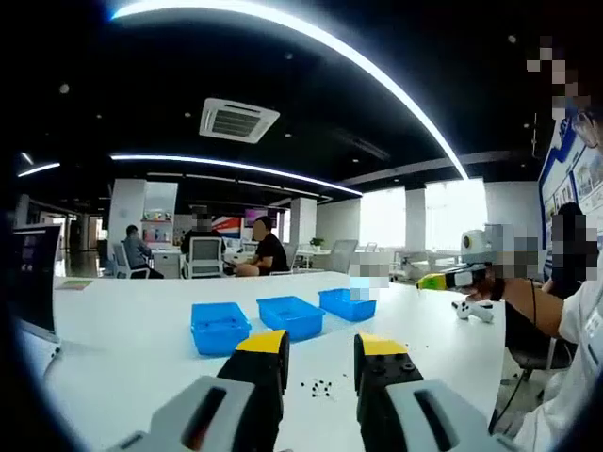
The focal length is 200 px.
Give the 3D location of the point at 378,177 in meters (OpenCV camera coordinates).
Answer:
(1.485, -1.628, 4.423)

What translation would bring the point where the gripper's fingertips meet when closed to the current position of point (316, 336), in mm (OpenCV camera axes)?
(2, 162, 306)

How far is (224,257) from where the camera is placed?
9.048 ft

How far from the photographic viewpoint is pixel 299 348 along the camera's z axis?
14.57 inches

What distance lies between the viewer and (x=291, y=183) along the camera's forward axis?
16.672ft

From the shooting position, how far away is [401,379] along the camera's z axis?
0.195 feet

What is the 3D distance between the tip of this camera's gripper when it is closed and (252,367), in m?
0.059

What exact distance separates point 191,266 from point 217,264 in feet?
1.188

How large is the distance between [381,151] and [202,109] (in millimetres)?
3111

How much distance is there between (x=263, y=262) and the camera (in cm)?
217.9

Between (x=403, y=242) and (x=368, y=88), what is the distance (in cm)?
383.4

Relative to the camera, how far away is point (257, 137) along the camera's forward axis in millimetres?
2472

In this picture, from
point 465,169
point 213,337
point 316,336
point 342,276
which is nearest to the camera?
point 213,337

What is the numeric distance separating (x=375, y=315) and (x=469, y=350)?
0.315m

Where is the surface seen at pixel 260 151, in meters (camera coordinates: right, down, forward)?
(-1.040, -1.753, 3.303)

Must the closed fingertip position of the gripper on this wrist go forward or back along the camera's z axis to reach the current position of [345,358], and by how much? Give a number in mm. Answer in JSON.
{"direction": "forward", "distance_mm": 212}

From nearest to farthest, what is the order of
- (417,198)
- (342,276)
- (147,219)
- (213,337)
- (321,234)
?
(213,337)
(342,276)
(147,219)
(417,198)
(321,234)

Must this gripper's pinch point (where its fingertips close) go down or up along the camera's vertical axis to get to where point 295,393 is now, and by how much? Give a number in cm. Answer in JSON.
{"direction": "down", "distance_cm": 16.6}

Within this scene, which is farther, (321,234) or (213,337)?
(321,234)

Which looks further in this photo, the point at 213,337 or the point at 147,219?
the point at 147,219

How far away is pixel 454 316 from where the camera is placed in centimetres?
49.4

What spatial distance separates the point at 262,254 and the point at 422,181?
170.71 inches

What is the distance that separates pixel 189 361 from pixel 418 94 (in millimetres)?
2822

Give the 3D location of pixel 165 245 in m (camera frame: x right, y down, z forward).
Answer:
(-2.809, -0.001, 2.920)

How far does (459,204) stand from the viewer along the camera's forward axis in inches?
147.82

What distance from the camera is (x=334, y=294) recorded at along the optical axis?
0.685m

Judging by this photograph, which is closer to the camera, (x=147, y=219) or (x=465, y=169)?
(x=147, y=219)
